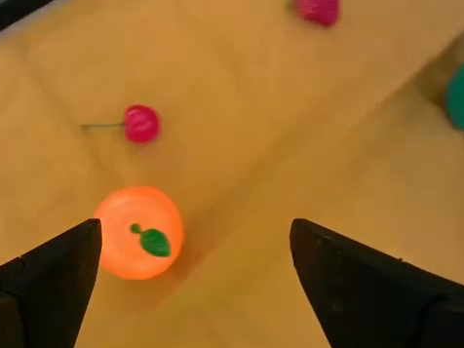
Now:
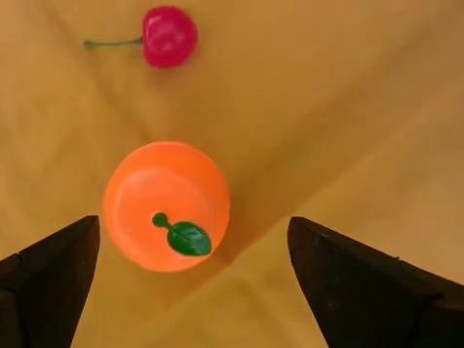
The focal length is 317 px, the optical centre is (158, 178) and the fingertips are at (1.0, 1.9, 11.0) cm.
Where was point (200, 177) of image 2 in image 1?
[164, 203]
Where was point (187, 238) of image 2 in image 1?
[155, 241]
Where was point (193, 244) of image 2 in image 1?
[159, 246]
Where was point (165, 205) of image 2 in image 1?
[139, 218]
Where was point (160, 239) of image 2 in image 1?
[134, 242]
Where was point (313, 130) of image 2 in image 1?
[239, 186]
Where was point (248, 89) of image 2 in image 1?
[195, 159]
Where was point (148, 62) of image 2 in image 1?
[127, 138]
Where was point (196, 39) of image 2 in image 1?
[161, 125]
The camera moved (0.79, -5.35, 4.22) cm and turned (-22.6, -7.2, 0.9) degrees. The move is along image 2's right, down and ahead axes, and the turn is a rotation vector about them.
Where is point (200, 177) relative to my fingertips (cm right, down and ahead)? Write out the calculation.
Same point in image 1: (164, 203)
Lens distortion: small
Corrected for the turn = (164, 203) rotated by (22.6, 7.2, -0.9) degrees = (205, 73)
Shift in y = 73 − 177 = -104 px
Pixels from centre = 73 − 178 = -105 px
Depth = (focal length × move down − pixels from centre × move ahead) / shift = (317 × (-5.35) − (-105) × 4.22) / (-104) = (-1695.95 − (-443.1)) / (-104) = -1252.85 / (-104) = 12.0 cm
Right of the camera = (x − centre x) × depth / focal length = (200 − 158) × 12.0 / 317 = 1.6 cm
Down from the camera = (y − centre y) × depth / focal length = (177 − 178) × 12.0 / 317 = 0.0 cm
Offset = (right, down, depth) − fingertips = (1.6, 0.0, 12.0) − (1.0, 1.9, 11.0) = (0.6, -1.9, 1.0) cm
Between the fingers? no
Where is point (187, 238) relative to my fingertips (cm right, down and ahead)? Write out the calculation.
Same point in image 1: (155, 241)
Lens distortion: small
Corrected for the turn = (155, 241) rotated by (22.6, 7.2, -0.9) degrees = (196, 114)
Shift in y = 114 − 238 = -124 px
Pixels from centre = 114 − 178 = -64 px
Depth = (focal length × move down − pixels from centre × move ahead) / shift = (317 × (-5.35) − (-64) × 4.22) / (-124) = (-1695.95 − (-270.08)) / (-124) = -1425.87 / (-124) = 11.5 cm
Right of the camera = (x − centre x) × depth / focal length = (187 − 158) × 11.5 / 317 = 1.1 cm
Down from the camera = (y − centre y) × depth / focal length = (238 − 178) × 11.5 / 317 = 2.2 cm
Offset = (right, down, depth) − fingertips = (1.1, 2.2, 11.5) − (1.0, 1.9, 11.0) = (0.1, 0.3, 0.5) cm
Between the fingers? yes
